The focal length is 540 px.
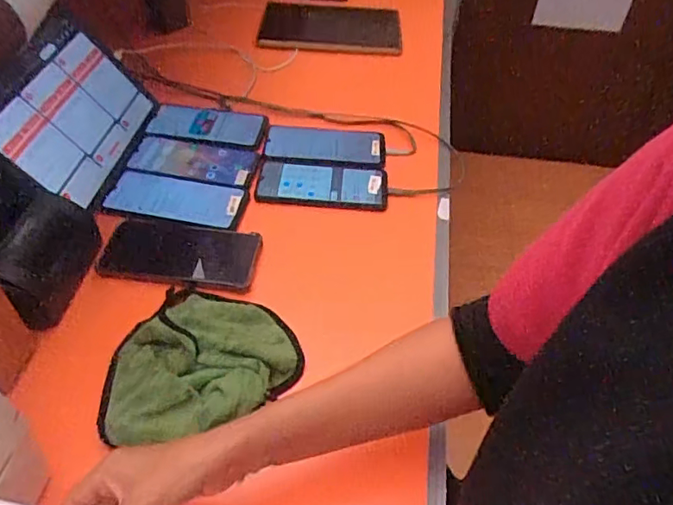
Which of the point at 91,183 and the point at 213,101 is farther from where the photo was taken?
the point at 213,101

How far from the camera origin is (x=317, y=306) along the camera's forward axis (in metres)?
0.67

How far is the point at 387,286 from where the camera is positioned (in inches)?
26.57

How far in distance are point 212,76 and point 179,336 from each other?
26.77 inches

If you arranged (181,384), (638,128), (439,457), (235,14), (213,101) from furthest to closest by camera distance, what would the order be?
(235,14), (213,101), (638,128), (181,384), (439,457)

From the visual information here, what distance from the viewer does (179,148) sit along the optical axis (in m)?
0.73

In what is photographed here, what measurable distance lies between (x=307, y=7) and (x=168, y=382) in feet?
2.98

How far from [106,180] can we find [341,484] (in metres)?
0.44

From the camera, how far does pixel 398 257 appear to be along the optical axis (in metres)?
0.68

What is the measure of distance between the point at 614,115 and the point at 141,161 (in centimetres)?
56.0

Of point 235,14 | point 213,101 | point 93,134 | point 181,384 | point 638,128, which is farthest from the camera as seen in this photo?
point 235,14

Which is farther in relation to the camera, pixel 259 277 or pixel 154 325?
pixel 259 277

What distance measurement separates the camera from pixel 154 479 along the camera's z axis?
346 millimetres

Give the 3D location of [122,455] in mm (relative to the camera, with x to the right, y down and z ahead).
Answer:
(-147, 139, 368)

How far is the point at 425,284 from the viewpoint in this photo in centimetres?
67.7

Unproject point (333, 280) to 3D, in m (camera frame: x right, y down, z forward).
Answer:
(-0.004, 0.035, 0.669)

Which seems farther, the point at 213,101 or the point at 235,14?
the point at 235,14

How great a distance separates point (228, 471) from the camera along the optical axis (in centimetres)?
37.1

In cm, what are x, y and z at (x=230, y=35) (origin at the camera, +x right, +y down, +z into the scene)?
(-18.6, -38.2, 94.9)

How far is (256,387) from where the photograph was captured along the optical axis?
47.2cm

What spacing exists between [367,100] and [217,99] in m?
0.45

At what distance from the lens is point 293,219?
0.65m

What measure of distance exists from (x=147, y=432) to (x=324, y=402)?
161mm
